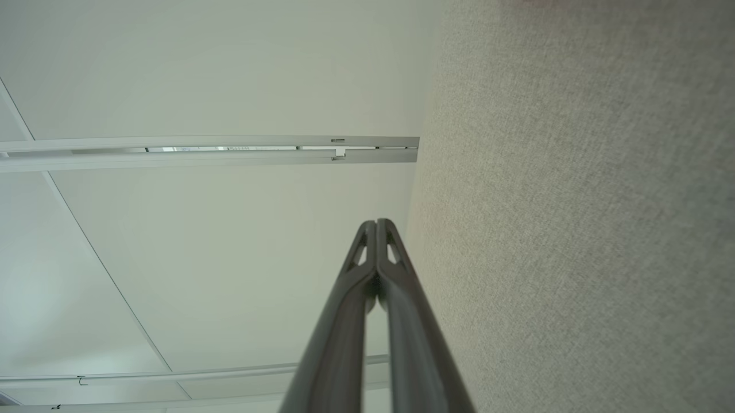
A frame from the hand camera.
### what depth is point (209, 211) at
~0.808 m.

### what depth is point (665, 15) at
~0.107 m.

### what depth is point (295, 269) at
~0.955 m.

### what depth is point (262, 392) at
~1.283 m.

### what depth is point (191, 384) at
~1.191 m.

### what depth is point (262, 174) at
~0.774 m.

